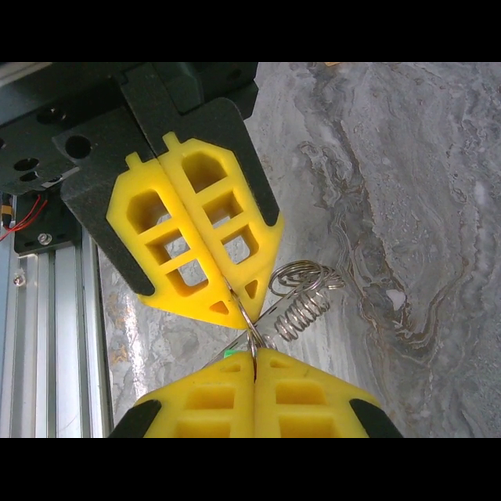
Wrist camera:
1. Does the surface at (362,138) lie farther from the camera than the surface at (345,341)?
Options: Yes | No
Yes
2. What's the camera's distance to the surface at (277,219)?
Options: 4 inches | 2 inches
4 inches
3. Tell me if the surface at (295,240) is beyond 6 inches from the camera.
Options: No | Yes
Yes
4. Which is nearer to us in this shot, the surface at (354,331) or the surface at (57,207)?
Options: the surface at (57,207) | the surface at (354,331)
the surface at (354,331)
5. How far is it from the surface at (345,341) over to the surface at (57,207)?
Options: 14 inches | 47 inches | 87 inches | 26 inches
14 inches
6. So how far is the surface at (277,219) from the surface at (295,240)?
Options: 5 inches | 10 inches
10 inches
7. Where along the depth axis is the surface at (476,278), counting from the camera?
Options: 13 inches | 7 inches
13 inches
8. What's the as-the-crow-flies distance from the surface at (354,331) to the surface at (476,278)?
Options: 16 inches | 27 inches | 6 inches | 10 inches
6 inches
